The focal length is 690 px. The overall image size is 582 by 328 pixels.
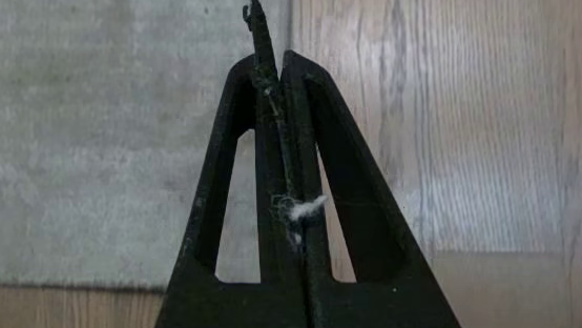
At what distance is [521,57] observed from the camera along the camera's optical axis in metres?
0.715

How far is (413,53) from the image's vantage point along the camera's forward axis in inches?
27.75

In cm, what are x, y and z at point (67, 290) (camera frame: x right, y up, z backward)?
(-21.7, -12.3, -64.8)

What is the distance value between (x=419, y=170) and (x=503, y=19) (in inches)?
7.20

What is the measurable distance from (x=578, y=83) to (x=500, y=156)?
112 mm

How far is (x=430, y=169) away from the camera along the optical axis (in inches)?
27.34

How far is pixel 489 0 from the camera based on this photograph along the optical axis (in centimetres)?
71.8

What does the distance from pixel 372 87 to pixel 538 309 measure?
0.265 meters

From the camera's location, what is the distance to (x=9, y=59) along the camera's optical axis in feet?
2.158

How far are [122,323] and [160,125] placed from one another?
0.635 feet

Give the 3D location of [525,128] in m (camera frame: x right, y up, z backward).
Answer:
(0.232, 0.036, -0.707)

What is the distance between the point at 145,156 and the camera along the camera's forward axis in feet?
2.150

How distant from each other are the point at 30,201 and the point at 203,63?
0.711 ft

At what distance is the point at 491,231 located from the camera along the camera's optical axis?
0.694 meters

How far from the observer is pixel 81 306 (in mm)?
649

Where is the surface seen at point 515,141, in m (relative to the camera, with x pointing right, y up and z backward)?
(0.221, 0.024, -0.705)

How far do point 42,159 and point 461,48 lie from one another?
438 millimetres

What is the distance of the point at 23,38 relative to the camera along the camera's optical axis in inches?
26.03
